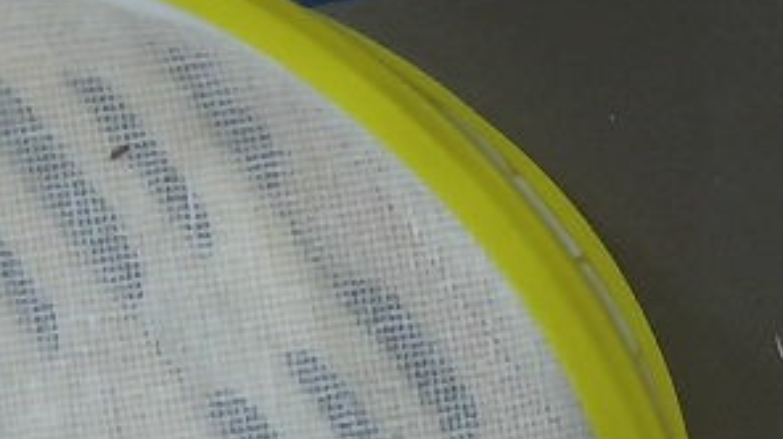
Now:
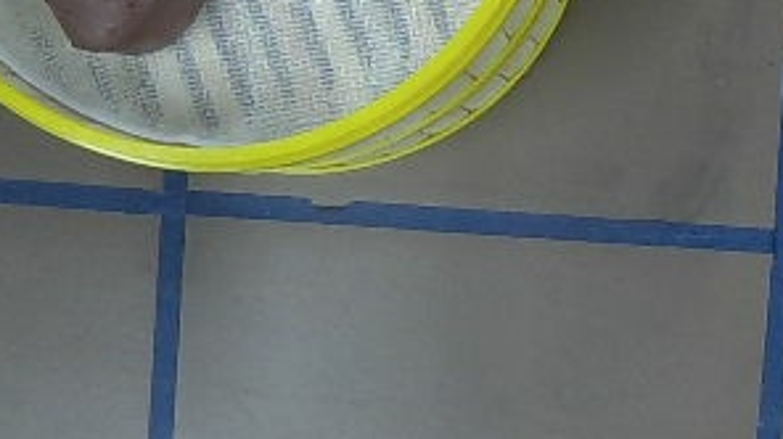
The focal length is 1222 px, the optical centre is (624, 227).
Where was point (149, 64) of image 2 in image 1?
out of view
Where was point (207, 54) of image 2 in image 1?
out of view
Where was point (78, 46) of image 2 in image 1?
out of view
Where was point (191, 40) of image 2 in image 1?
out of view
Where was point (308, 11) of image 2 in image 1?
out of view
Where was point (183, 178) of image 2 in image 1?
out of view
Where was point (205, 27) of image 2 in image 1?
out of view
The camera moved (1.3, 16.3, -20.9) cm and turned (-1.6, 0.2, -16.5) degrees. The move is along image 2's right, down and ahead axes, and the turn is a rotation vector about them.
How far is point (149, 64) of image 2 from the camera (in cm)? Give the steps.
Match in image 1: out of view, so can't triangulate
Depth ≈ 39.7 cm
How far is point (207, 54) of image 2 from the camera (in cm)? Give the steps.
Match in image 1: out of view, so can't triangulate
Depth ≈ 40.2 cm
